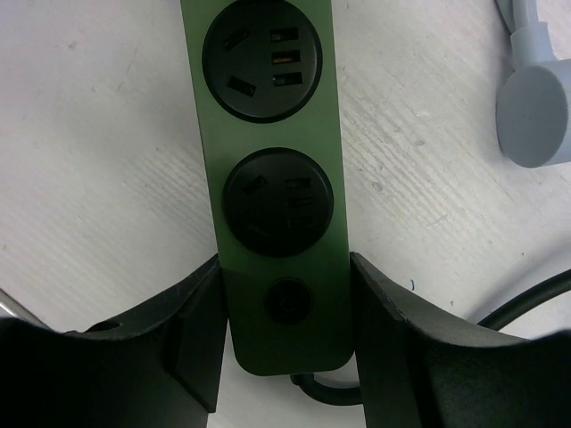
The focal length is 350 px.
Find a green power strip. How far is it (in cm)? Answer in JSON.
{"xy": [270, 347], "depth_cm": 13.1}
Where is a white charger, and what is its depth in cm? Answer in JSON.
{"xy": [533, 100], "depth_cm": 12.1}
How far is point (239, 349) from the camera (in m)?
0.13
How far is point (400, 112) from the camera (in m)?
0.14
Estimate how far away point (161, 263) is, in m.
0.15
